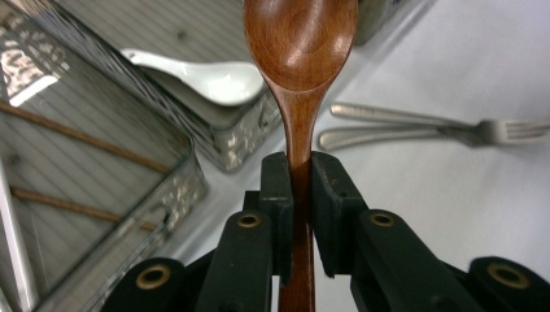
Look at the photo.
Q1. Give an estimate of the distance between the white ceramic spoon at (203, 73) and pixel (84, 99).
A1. 0.100 m

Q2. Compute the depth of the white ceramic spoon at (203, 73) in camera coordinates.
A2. 0.234 m

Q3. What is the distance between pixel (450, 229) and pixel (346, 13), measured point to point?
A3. 0.203 m

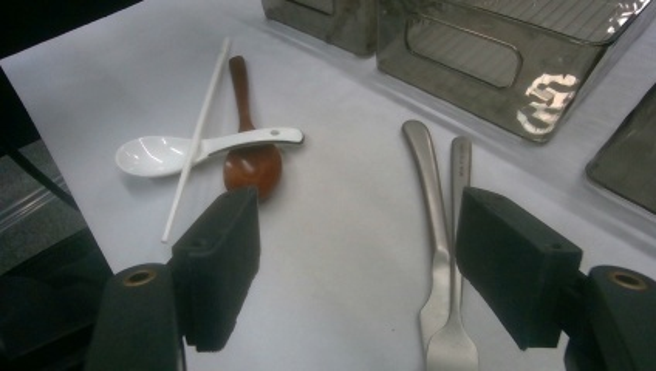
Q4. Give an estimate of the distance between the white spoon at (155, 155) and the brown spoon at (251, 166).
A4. 0.079 m

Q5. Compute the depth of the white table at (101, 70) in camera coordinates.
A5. 0.346 m

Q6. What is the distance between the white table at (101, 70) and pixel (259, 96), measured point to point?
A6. 0.188 m

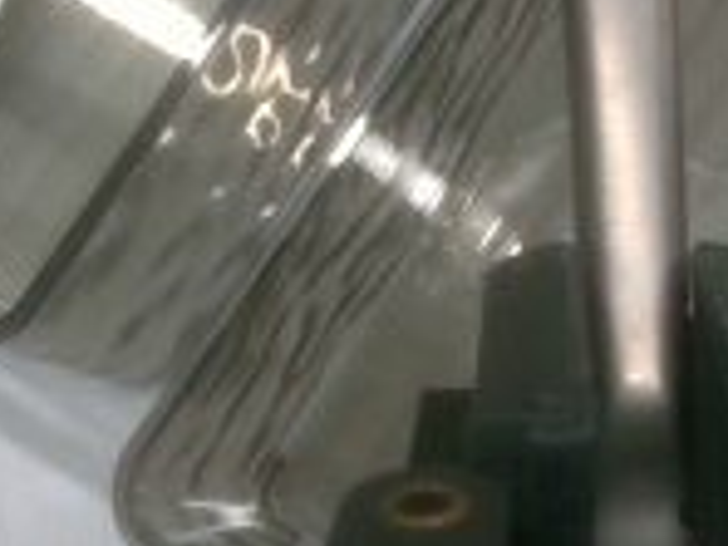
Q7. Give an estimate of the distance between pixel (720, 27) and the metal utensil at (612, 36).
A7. 0.167 m

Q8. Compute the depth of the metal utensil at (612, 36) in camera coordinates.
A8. 0.083 m

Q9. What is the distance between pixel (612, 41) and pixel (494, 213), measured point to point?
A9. 0.150 m

